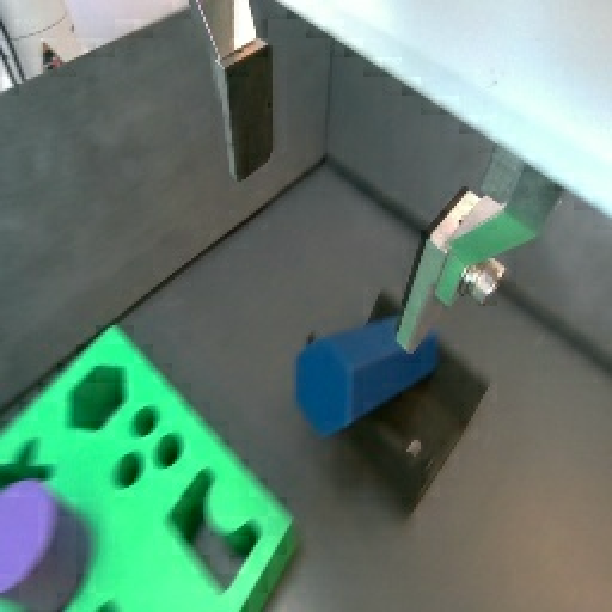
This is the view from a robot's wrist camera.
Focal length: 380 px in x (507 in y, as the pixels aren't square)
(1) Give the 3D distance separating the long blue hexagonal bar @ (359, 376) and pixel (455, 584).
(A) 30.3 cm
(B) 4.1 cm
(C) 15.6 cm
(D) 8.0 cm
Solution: C
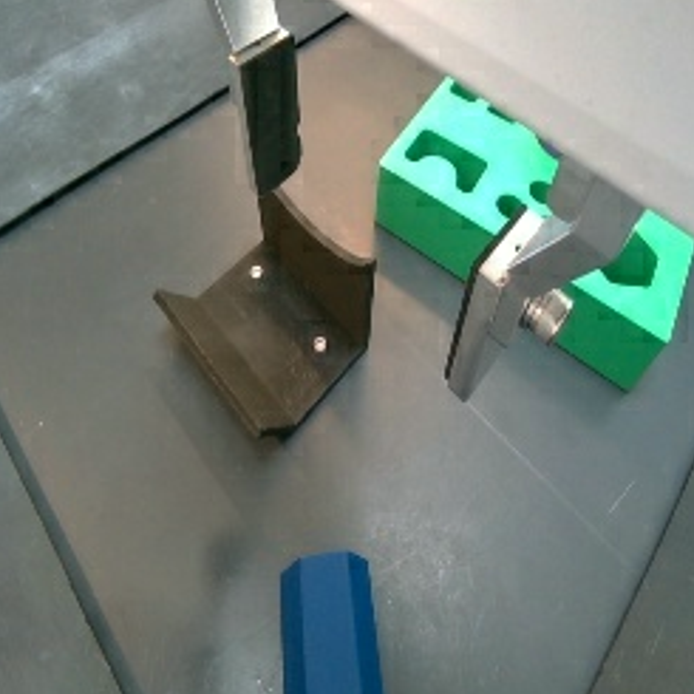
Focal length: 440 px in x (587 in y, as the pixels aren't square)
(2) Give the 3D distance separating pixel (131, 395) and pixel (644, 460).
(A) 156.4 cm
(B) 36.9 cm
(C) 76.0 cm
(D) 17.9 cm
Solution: B
